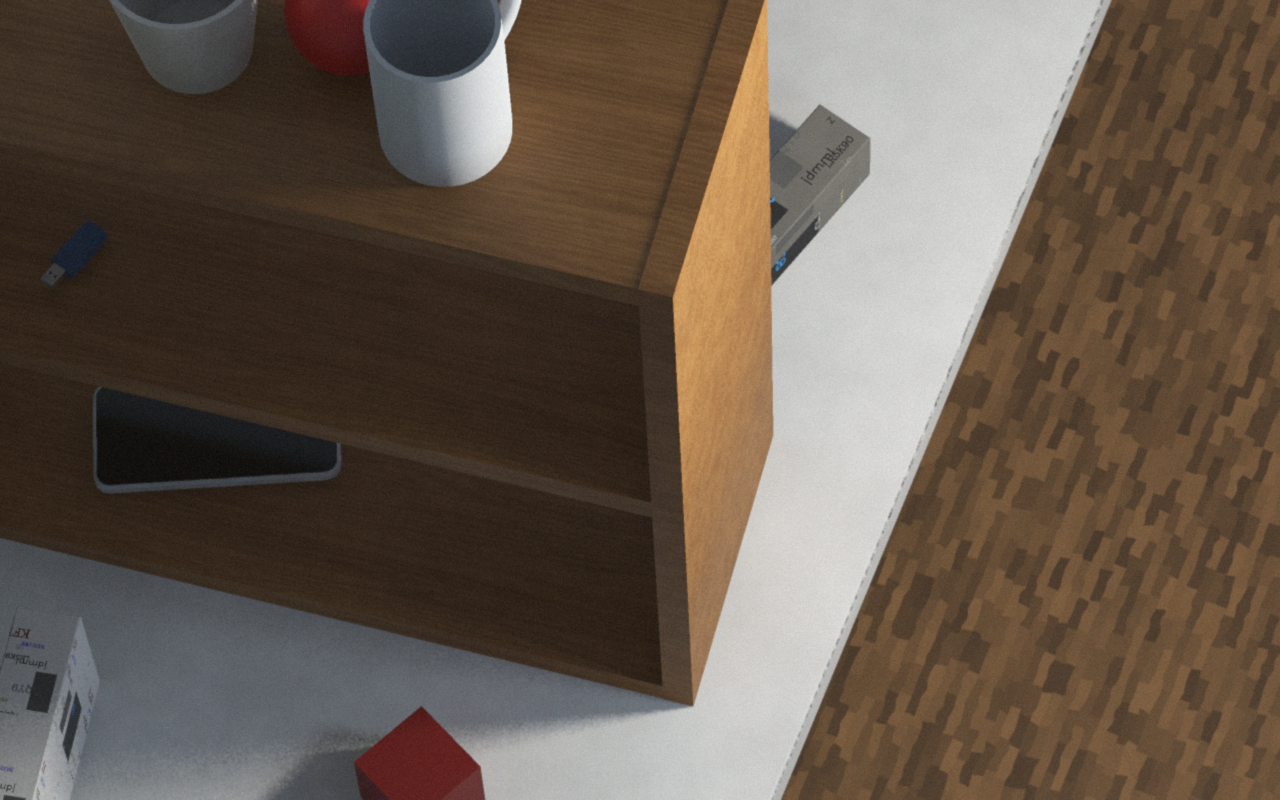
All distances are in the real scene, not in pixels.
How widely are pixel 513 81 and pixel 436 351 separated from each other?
0.806 feet

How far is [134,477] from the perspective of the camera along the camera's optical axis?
10.000 ft

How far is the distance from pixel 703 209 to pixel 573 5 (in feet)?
0.424

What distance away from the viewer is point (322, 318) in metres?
2.831

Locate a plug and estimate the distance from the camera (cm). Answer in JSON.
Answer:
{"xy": [74, 254], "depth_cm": 284.1}

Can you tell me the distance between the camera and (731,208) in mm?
2688

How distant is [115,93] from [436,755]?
0.494m

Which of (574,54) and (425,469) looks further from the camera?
(425,469)

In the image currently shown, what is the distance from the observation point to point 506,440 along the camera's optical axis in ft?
9.168

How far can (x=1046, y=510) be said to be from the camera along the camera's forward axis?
3.939 metres

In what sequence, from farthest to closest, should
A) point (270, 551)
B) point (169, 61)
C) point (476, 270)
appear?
point (270, 551) > point (476, 270) > point (169, 61)

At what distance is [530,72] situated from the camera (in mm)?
2619

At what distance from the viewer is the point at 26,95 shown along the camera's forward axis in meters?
2.622

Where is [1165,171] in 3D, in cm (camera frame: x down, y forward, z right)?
(-17.6, 406.7, 40.4)

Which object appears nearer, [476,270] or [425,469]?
[476,270]

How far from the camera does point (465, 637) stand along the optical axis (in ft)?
9.860

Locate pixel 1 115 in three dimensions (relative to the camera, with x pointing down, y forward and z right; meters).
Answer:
(-0.141, 2.617, -0.316)

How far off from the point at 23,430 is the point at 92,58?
48.9cm
